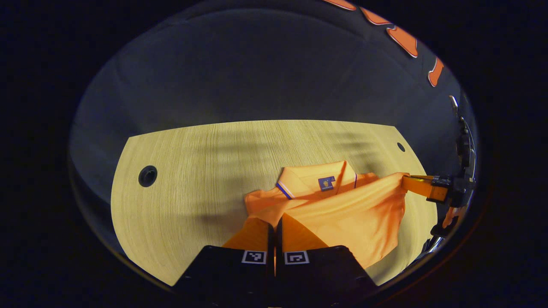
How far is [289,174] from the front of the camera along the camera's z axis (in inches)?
9.85

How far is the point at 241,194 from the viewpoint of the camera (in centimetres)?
21.9

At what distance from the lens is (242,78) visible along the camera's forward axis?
211mm

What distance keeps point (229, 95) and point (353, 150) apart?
34.4 centimetres

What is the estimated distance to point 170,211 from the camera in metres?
0.169

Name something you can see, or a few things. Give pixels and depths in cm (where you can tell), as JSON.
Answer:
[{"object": "polo shirt", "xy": [342, 209]}, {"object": "pale wood tabletop", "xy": [192, 171], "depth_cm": 22.8}]

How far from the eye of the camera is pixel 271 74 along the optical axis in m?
0.214

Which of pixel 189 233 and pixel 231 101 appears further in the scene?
pixel 231 101

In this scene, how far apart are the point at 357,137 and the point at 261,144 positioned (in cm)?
30.6

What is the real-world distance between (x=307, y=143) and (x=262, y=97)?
0.525 feet

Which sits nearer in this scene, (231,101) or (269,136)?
(231,101)

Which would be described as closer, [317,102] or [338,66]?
[338,66]

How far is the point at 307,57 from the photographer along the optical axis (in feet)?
0.603

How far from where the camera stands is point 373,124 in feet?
1.494

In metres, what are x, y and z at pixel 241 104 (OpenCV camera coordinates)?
(-0.070, -0.131, 0.275)

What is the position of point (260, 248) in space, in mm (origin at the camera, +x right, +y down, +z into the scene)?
(-10, 73, 76)

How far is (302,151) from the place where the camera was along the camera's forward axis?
30.3cm

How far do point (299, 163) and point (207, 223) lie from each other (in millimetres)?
216
